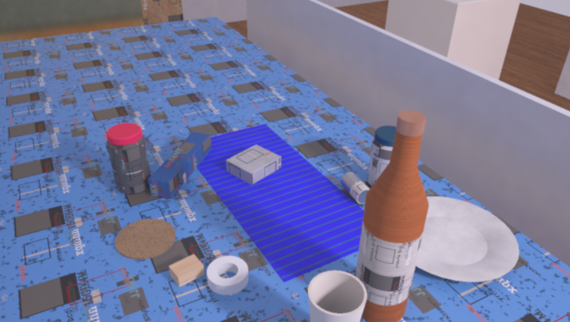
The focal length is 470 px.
Prompt: Compute the depth of the coaster seen at (145, 239) in camera coordinates.
A: 30.7 in
B: 43.7 in
Response: A: 30.7 in

Prompt: Of the cup seen at (335, 300) and the spot at pixel (511, 278), is the latter farther from the camera?
A: Yes
B: No
Response: A: Yes

Prompt: Is the spot at pixel (82, 209) at less than 19 in from the camera?
A: Yes
B: No
Response: B: No

